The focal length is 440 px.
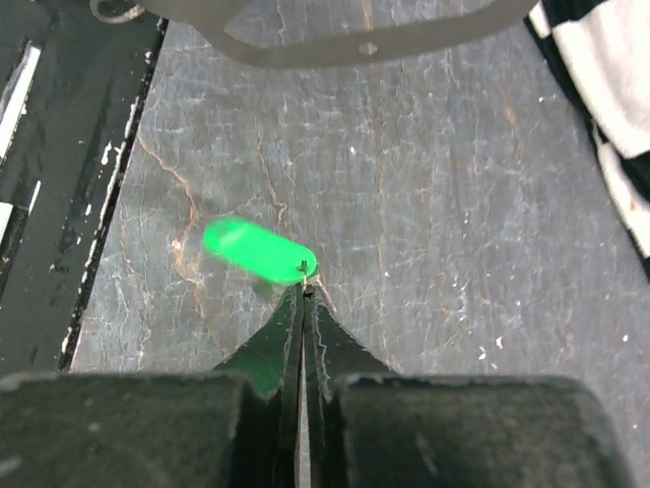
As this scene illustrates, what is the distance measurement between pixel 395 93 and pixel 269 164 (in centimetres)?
14.2

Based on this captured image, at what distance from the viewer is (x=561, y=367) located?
45.5 cm

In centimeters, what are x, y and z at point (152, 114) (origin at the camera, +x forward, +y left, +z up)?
(29.0, 11.6, 8.7)

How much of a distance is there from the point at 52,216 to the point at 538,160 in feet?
1.476

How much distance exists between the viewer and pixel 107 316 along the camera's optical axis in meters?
0.265

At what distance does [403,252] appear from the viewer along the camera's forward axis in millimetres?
376

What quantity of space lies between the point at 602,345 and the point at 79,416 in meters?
0.570

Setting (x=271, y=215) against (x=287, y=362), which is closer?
(x=287, y=362)

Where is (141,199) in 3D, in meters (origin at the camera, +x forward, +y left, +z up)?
(0.282, 0.120, 0.029)

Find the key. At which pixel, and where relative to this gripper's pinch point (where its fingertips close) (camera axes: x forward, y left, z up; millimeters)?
[258, 250], offset (9, 17, 15)

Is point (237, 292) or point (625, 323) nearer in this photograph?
point (237, 292)

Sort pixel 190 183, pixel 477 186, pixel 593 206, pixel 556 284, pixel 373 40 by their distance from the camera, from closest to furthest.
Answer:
pixel 190 183 < pixel 373 40 < pixel 477 186 < pixel 556 284 < pixel 593 206

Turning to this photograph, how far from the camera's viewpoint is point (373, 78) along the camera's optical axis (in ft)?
1.245

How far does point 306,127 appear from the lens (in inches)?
13.55

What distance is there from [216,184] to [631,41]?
0.427 meters

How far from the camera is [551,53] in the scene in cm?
48.7

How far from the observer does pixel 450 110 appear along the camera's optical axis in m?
0.418

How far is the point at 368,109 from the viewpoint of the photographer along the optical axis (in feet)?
1.227
